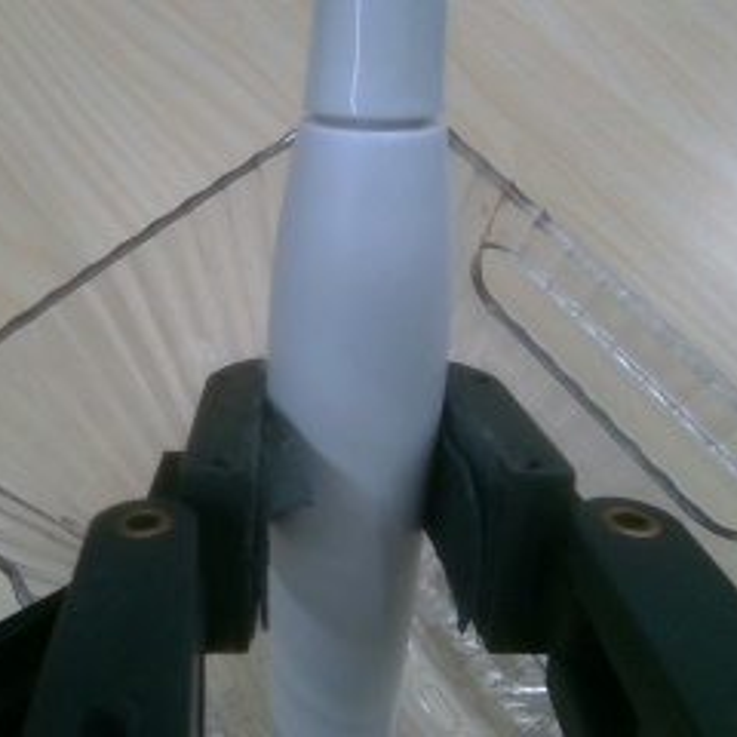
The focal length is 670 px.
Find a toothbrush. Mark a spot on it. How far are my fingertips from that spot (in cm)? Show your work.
Where the fingertips would meet: at (337, 407), depth ≈ 11.2 cm
Toothbrush: at (360, 317), depth ≈ 8.3 cm
Ahead = object depth − fingertip depth = 8.3 − 11.2 = -2.9 cm
Right of the fingertips ≈ 0.1 cm
Down from the fingertips ≈ -1.3 cm
Straight-line distance = √(ahead² + right² + down²) = √((-2.9)² + 0.1² + (-1.3)²) = 3.2 cm
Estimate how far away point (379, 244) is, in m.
0.08
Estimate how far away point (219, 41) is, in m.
0.28
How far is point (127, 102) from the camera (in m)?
0.27
